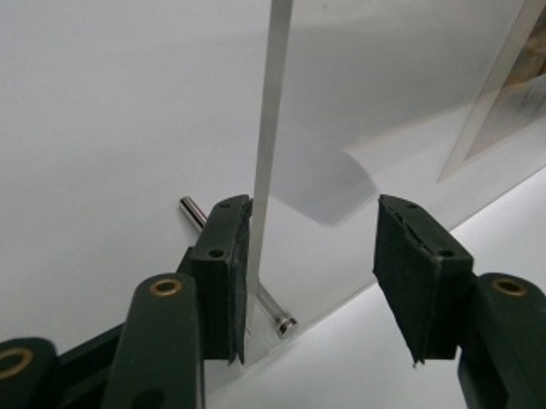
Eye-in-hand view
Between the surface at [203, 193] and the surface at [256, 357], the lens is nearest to the surface at [256, 357].
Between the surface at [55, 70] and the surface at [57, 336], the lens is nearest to the surface at [57, 336].
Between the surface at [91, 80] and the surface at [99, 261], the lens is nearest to the surface at [99, 261].
